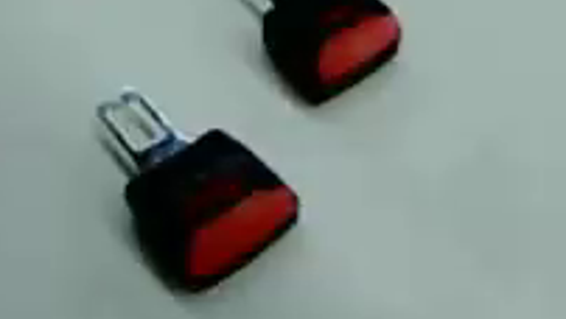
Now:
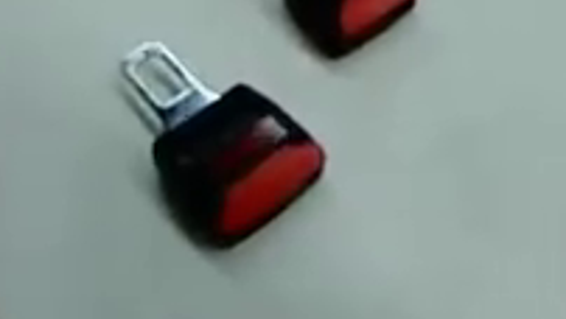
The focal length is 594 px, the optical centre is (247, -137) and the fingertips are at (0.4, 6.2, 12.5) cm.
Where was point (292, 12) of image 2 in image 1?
[273, 58]
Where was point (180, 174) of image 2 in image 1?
[153, 218]
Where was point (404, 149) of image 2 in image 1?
[387, 191]
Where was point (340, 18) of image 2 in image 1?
[319, 63]
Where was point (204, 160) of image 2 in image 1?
[177, 204]
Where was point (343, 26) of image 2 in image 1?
[321, 72]
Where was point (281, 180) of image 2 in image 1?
[254, 225]
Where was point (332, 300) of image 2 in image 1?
out of view
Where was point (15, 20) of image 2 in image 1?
[0, 65]
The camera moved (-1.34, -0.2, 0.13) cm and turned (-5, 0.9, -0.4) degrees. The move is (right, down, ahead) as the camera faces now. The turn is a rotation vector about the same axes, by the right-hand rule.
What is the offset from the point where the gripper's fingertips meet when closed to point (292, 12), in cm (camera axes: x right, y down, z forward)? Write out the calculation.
Same point in image 1: (273, 58)
Lens distortion: small
Corrected for the turn = (273, 58) rotated by (5, -0.9, 0.4) degrees = (262, 2)
Shift in x = 262 − 292 = -30 px
Pixels from centre = 262 − 247 = 15 px
Depth = (focal length × move right − pixels from centre × move ahead) ÷ shift = (594 × (-1.34) − 15 × 0.13) ÷ (-30) = (-795.96 − 1.95) ÷ (-30) = -797.91 ÷ (-30) = 26.6 cm
Right of the camera ≈ 2.1 cm
Down from the camera ≈ 6.9 cm
From the fingertips = (right, down, depth) − fingertips = (2.1, 6.9, 26.6) − (0.4, 6.2, 12.5) = (1.7, 0.7, 14.1) cm
Is that point where the fingertips would close? no
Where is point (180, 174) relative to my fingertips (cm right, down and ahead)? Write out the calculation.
Same point in image 1: (153, 218)
Lens distortion: too large to triangulate
Estimated depth ≈ 18.1 cm
Right of the camera ≈ -2.3 cm
Down from the camera ≈ 10.6 cm
From the fingertips = (right, down, depth) − fingertips = (-2.3, 10.6, 18.1) − (0.4, 6.2, 12.5) = (-2.7, 4.4, 5.6) cm
Is that point where the fingertips would close? no
